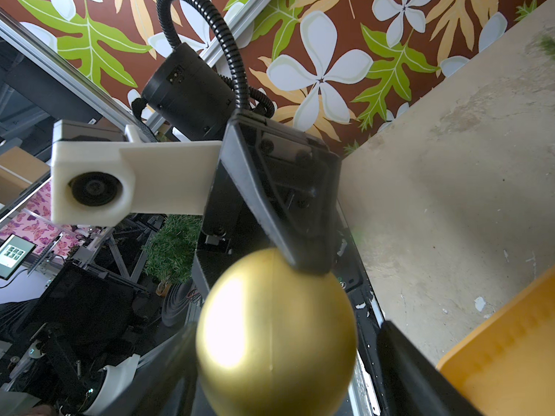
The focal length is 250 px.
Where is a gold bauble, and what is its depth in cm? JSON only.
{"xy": [278, 335], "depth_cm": 7.6}
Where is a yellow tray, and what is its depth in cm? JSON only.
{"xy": [553, 358], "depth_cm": 25.7}
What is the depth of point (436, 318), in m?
0.35
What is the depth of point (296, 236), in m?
0.10
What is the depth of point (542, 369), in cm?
25.8
